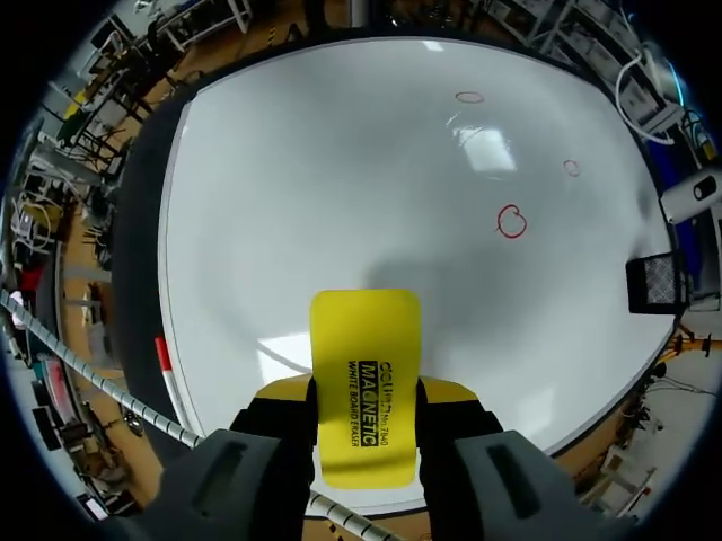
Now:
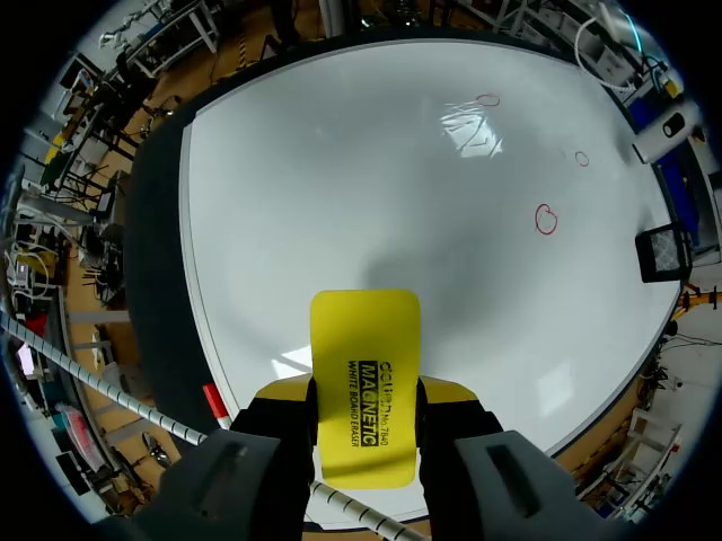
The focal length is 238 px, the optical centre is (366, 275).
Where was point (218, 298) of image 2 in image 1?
[179, 268]
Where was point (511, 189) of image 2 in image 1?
[473, 187]
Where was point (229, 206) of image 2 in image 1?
[200, 187]
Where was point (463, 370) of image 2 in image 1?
hidden
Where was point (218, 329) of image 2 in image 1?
[175, 296]
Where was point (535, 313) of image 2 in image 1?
[485, 324]
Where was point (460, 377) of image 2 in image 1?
hidden
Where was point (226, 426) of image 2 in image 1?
[172, 388]
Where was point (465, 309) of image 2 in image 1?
hidden
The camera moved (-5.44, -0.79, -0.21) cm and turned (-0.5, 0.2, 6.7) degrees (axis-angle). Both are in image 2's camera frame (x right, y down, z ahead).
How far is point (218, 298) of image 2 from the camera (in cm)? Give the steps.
In image 1: (179, 268)
Lens distortion: too large to triangulate
Depth ≈ 19.0 cm
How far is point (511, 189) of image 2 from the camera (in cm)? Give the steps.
In image 1: (473, 187)
Lens distortion: too large to triangulate
Depth ≈ 18.6 cm
